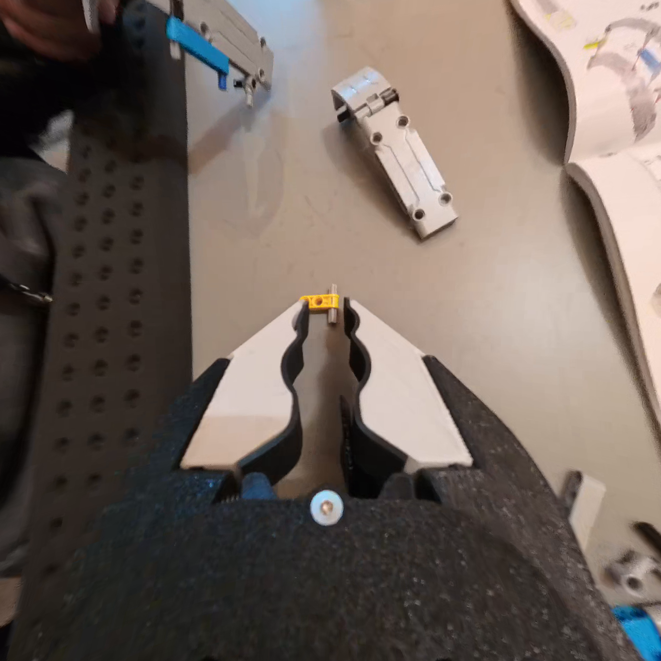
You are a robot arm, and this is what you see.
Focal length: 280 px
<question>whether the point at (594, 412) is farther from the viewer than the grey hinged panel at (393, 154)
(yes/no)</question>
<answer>no</answer>
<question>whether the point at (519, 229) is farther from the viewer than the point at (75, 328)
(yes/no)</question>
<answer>no</answer>
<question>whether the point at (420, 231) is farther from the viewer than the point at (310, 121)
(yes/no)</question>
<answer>no</answer>
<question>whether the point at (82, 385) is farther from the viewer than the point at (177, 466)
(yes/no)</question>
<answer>yes</answer>
